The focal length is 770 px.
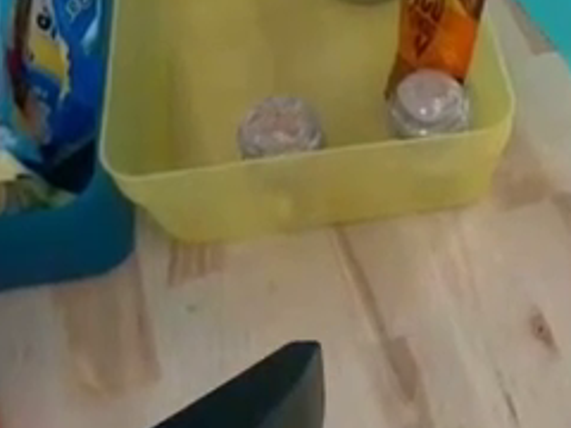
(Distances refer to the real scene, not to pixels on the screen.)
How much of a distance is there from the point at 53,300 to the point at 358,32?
228 millimetres

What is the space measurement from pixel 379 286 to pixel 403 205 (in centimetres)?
4.2

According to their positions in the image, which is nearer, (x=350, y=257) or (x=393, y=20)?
(x=350, y=257)

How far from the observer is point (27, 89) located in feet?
1.38

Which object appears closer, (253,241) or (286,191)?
(286,191)

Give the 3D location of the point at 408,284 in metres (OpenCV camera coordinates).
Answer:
(0.060, 0.034, 0.373)

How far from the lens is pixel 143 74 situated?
449 millimetres

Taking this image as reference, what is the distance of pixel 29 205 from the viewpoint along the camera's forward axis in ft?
1.29

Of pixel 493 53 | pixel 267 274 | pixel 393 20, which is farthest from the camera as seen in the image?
pixel 393 20

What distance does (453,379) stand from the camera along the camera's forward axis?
13.47 inches

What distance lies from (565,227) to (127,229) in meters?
0.22

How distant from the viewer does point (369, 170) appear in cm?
35.4

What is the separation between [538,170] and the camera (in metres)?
0.40

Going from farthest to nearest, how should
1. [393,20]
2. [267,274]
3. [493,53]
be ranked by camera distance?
[393,20]
[267,274]
[493,53]

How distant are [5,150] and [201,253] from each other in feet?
0.32

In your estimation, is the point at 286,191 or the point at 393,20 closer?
the point at 286,191

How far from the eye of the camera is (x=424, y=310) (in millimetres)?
364

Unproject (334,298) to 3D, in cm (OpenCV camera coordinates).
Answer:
(2.5, 4.1, 37.6)

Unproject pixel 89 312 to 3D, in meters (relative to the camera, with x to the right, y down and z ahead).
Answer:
(-0.091, 0.048, 0.396)

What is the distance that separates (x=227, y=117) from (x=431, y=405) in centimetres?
20.4

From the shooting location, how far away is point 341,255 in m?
0.39

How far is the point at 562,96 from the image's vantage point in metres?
0.42

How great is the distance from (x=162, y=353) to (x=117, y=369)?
2.1 cm
